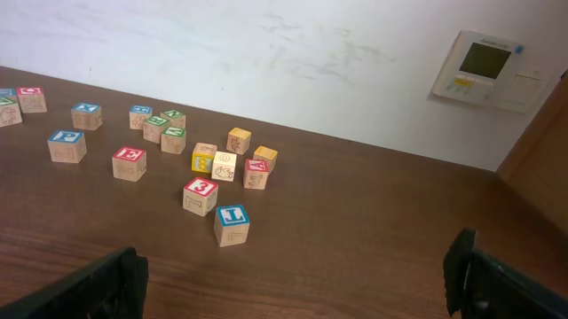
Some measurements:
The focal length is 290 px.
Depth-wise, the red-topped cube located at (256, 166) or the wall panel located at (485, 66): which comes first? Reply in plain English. The red-topped cube is in front.
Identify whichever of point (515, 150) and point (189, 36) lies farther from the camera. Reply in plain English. The farther one is point (515, 150).
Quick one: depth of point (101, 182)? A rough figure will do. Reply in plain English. Estimated at 35 centimetres.
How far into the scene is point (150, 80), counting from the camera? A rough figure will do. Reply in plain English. I'd say 58 centimetres.
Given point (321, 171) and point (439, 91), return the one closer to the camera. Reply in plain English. Point (321, 171), by the look of it.
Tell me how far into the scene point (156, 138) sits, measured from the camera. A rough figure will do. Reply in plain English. Somewhere near 45 centimetres.
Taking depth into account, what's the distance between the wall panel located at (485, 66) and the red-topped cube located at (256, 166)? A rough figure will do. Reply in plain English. Approximately 49 centimetres.
